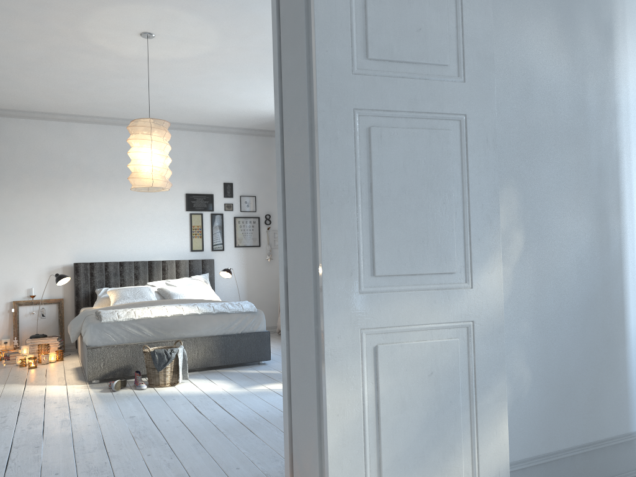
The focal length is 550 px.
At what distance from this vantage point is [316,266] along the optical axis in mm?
1827

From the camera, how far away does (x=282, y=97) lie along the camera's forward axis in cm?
202

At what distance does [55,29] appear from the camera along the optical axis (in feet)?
13.8

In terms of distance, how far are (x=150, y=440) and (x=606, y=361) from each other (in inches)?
94.6

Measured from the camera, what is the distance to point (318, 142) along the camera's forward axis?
5.77 ft

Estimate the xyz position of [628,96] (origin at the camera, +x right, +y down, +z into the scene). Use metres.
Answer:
(1.43, -0.70, 2.54)

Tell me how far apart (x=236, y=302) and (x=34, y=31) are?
2.86 metres

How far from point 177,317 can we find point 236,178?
2995 millimetres

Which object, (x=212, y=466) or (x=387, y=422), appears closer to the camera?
(x=387, y=422)

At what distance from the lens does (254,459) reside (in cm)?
277

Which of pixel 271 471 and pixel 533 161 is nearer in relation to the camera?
pixel 533 161

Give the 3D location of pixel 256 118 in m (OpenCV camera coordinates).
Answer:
(-0.78, -1.66, 7.01)

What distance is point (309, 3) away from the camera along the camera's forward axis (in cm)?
184

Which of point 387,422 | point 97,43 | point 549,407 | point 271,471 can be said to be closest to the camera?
point 387,422

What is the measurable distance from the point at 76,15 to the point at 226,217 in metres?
3.72

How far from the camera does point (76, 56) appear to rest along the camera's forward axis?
4.77 m

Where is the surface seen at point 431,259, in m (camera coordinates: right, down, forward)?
(0.38, 0.04, 1.86)

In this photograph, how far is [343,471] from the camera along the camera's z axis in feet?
5.75

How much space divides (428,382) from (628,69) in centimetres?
181

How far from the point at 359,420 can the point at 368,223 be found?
637 millimetres

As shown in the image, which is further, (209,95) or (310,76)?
(209,95)

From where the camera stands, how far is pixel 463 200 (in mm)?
1914

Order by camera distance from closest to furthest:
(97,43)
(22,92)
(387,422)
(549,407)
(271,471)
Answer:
(387,422)
(549,407)
(271,471)
(97,43)
(22,92)
